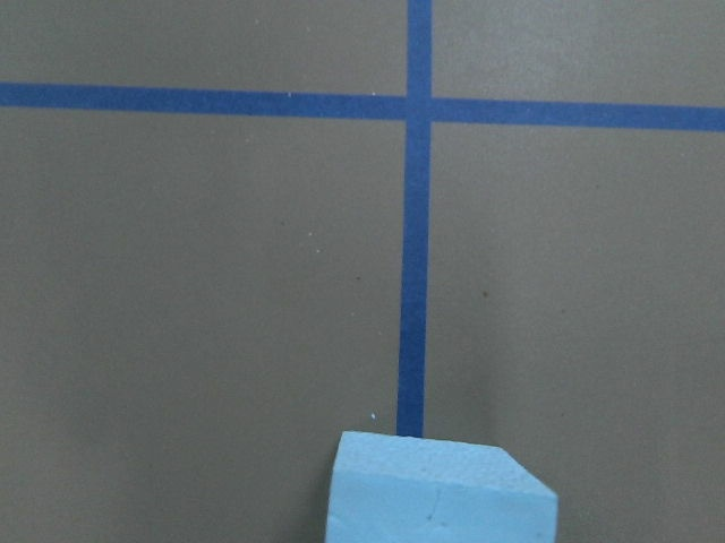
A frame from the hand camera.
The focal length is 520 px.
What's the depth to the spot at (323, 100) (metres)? Approximately 0.209 m.
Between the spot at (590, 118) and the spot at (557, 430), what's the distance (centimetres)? About 12.3 cm.
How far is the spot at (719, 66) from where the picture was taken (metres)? I'd estimate 0.212 m.
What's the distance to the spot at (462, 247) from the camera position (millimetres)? It's 203 mm away.
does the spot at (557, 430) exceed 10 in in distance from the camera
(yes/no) no
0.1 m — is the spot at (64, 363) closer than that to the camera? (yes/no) no
